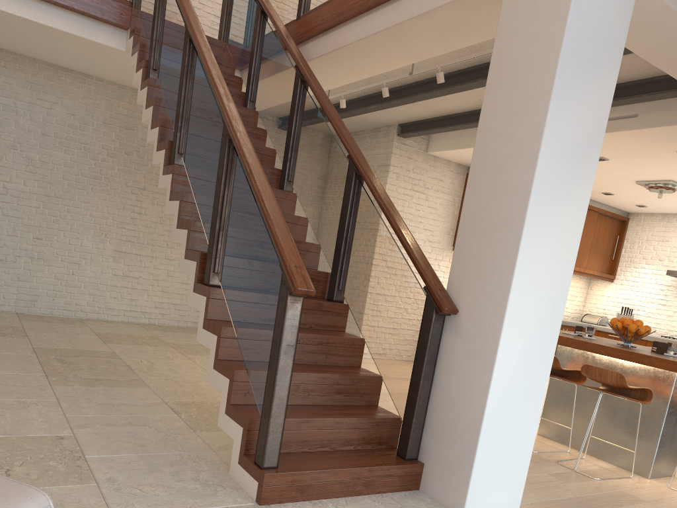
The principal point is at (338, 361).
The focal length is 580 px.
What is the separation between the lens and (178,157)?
4157mm

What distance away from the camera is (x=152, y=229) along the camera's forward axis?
7.47 m

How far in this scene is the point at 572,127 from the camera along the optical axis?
9.10 feet

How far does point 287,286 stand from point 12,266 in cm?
551

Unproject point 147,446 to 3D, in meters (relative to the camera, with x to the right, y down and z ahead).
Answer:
(-1.08, 0.48, 3.25)

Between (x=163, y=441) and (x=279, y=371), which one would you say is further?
(x=163, y=441)

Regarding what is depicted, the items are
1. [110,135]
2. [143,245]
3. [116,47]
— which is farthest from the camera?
[143,245]

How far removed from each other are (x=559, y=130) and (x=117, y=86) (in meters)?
5.98

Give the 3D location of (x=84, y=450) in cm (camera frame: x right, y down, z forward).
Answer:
(-134, 47, 303)

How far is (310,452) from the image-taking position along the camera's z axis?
10.2 ft

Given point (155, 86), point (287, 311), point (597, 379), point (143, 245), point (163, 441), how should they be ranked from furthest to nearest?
point (143, 245)
point (155, 86)
point (597, 379)
point (163, 441)
point (287, 311)

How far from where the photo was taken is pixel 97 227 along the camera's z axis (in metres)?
7.12

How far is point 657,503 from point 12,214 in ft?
22.9

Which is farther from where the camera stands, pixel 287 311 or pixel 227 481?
pixel 227 481

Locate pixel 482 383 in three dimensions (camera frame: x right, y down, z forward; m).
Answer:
(0.73, 0.11, 2.92)

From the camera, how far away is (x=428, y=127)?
6.89 metres

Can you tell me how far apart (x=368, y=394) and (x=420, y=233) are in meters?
4.80

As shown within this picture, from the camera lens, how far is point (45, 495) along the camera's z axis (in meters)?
1.38

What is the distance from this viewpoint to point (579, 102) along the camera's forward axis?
9.06 feet

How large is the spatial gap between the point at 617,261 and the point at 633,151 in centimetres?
403

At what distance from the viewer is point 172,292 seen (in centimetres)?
779

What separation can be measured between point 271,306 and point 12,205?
209 inches

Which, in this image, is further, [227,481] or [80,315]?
[80,315]
